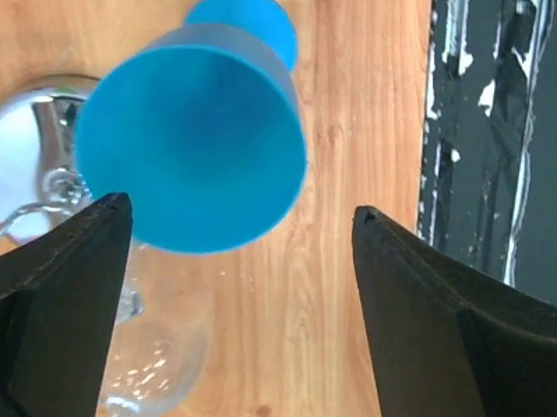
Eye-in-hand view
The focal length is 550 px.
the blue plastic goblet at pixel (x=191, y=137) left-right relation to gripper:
Left
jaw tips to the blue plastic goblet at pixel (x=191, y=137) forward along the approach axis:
8.0 cm
